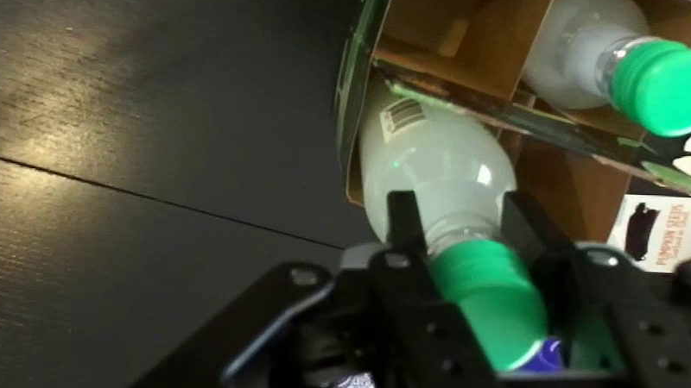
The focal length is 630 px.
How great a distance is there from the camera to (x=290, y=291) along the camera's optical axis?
4.56 inches

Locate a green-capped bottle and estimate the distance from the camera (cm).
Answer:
[437,158], 18.1 cm

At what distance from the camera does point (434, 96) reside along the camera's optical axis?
20.3cm

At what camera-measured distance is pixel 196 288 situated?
39.0 cm

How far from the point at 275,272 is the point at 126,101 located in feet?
0.820

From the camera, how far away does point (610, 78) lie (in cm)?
20.1

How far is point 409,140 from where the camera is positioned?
0.621 feet

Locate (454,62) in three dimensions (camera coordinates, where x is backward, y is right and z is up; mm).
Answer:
(-300, 52, 63)

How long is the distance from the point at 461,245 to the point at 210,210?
24.6cm

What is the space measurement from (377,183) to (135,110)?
0.657 feet

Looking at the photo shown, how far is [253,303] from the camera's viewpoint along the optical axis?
113 millimetres

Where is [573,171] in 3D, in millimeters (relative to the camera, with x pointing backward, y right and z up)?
(-281, 101, 10)

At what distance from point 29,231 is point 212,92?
0.453 ft

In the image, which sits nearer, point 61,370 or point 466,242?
point 466,242

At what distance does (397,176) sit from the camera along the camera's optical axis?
18.3cm

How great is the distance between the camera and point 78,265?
1.249ft

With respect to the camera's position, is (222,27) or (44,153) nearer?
(222,27)

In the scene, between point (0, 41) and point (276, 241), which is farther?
point (276, 241)
